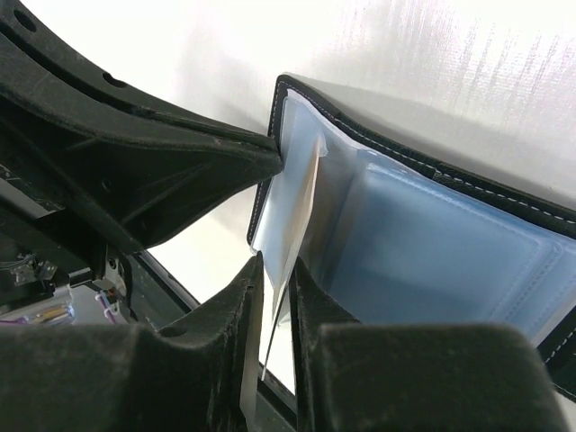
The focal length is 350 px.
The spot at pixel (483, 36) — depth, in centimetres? 11.0 centimetres.
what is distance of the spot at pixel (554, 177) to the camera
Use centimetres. 10.6 centimetres.
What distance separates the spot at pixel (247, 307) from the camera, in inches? 4.2 inches.
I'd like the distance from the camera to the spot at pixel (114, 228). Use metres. 0.152 metres.
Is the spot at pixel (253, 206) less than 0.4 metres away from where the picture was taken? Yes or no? Yes.
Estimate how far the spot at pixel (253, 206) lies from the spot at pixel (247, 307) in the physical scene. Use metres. 0.116 metres.
